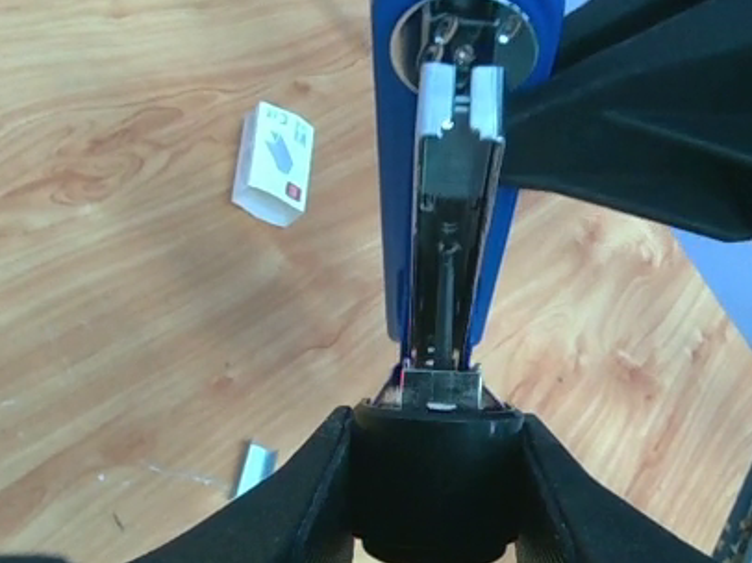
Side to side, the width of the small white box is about 0.033 metres.
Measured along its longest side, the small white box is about 0.057 metres.
